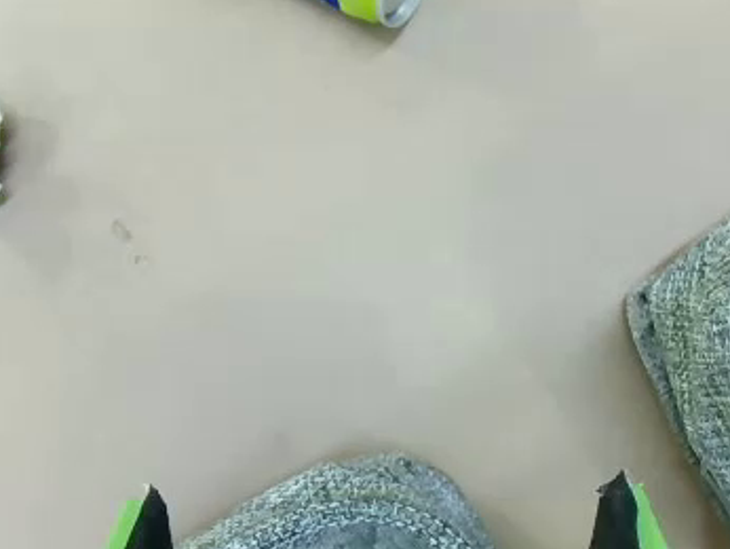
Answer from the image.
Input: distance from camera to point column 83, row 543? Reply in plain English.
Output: I'd estimate 244 mm.
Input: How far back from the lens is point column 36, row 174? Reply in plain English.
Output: 268 mm.
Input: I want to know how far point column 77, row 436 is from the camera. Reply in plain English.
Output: Maybe 251 mm.
